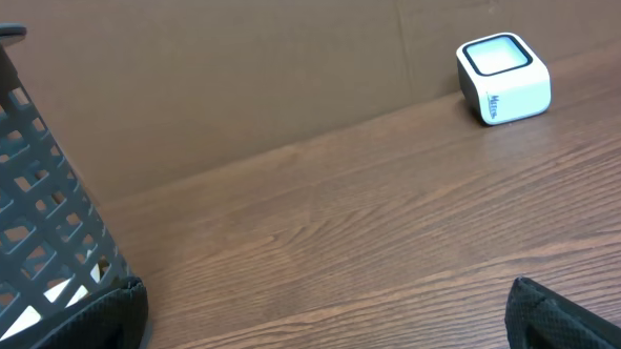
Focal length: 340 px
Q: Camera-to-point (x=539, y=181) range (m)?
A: The scene depth at point (x=539, y=181) is 0.341 metres.
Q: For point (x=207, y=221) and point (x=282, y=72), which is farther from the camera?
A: Of point (x=207, y=221) and point (x=282, y=72), the one sitting further away is point (x=282, y=72).
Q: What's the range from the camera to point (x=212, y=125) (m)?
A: The range from the camera to point (x=212, y=125) is 0.630 metres.
